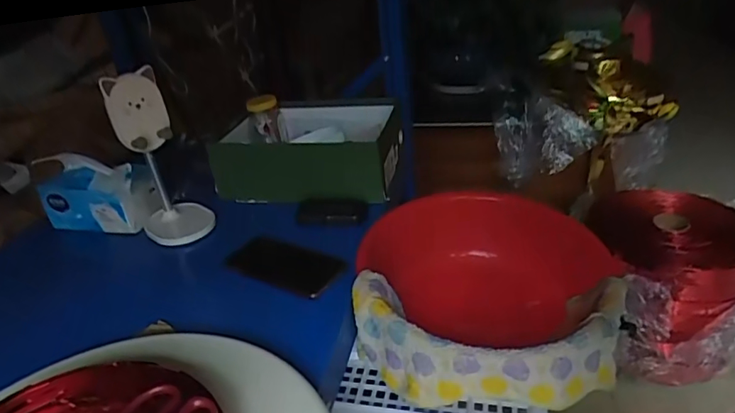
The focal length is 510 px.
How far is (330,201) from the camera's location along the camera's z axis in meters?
0.796

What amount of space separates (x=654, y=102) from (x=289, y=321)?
1140 millimetres

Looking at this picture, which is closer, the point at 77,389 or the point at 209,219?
the point at 77,389

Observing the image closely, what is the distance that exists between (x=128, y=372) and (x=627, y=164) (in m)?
1.354

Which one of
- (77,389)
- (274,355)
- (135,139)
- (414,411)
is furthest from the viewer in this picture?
(135,139)

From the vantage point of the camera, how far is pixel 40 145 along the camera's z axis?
3.774 ft

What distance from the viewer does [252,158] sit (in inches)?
32.86

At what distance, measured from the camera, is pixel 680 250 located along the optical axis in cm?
108.4

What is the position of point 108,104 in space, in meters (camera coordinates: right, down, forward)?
(-0.370, -0.146, 0.725)

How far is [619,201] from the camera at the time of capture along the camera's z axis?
128.7cm

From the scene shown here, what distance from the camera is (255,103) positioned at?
988mm

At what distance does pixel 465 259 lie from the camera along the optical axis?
0.802m

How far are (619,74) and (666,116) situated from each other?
17.6cm

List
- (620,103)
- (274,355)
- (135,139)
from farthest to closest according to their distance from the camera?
(620,103) > (135,139) > (274,355)

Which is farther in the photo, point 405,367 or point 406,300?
point 406,300

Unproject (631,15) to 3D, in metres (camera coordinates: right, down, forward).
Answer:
(0.868, -0.630, 1.670)

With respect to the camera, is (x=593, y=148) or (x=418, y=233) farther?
(x=593, y=148)

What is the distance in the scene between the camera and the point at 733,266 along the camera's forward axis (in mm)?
1038

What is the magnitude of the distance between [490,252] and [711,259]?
22.73 inches

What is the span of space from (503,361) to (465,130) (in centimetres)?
118.1

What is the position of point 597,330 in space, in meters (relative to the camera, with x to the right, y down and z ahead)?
(0.250, 0.135, 0.553)

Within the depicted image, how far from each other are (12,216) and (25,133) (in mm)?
209

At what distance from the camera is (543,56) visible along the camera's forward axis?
4.856ft
